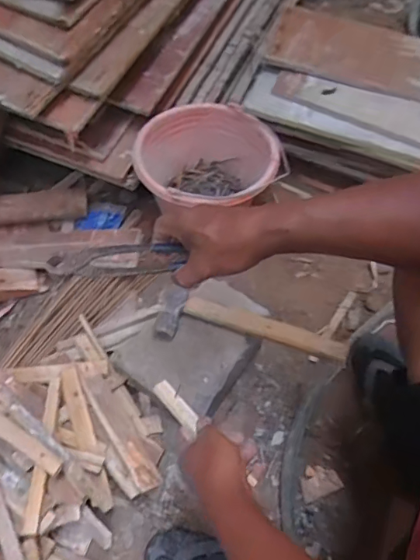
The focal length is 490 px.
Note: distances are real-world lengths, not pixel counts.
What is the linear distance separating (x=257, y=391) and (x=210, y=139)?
1.608 feet

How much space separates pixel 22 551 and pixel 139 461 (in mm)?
179

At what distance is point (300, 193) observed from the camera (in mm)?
1037

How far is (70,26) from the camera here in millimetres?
778

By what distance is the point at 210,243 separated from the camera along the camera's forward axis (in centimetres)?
44.7

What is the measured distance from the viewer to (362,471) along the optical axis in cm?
77.4

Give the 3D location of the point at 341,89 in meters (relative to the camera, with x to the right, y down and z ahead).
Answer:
(0.242, -0.351, 0.914)

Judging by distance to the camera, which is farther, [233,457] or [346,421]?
[346,421]

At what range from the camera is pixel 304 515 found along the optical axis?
2.425ft

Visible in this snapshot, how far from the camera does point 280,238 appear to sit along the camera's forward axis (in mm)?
433

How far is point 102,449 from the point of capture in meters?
0.701

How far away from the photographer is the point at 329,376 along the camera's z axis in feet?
2.826

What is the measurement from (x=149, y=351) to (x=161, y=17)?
626 millimetres

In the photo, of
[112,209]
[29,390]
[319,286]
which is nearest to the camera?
[29,390]

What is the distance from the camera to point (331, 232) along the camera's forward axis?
42.8 cm

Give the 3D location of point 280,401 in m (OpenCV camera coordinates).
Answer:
(0.121, 0.209, 0.838)

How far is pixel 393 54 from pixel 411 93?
9.4cm

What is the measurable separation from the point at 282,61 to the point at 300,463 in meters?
0.729

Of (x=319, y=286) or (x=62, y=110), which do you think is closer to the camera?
(x=62, y=110)

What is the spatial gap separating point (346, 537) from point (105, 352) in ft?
1.523

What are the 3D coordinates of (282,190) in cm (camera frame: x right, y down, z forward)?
(15.2, -18.8, 104.0)

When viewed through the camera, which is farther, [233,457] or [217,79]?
[217,79]

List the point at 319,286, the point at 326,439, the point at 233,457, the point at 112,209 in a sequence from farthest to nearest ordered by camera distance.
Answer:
the point at 112,209 > the point at 319,286 > the point at 326,439 > the point at 233,457
